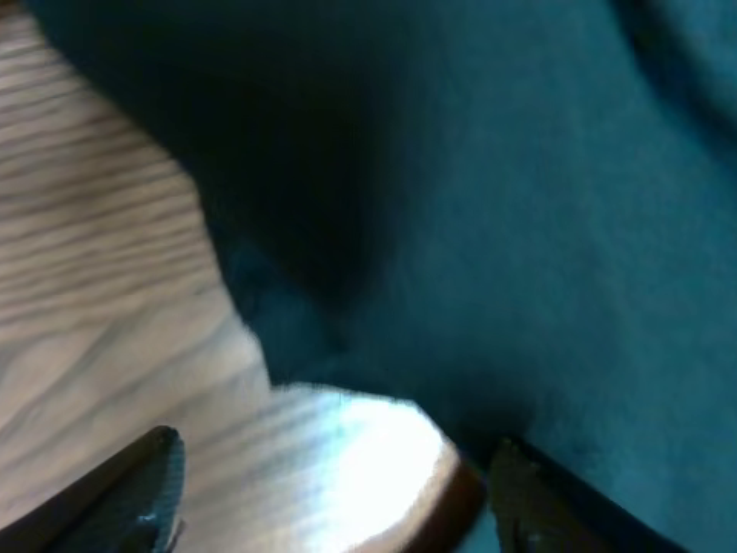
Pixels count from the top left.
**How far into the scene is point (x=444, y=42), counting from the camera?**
about 12.4 centimeters

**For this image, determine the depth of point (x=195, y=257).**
about 13.5 centimeters

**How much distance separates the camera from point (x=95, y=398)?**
about 14.3 centimeters

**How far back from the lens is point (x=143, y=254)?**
about 13.3 centimeters

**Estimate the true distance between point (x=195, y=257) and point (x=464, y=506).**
about 12.6 centimeters

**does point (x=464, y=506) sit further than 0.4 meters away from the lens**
no

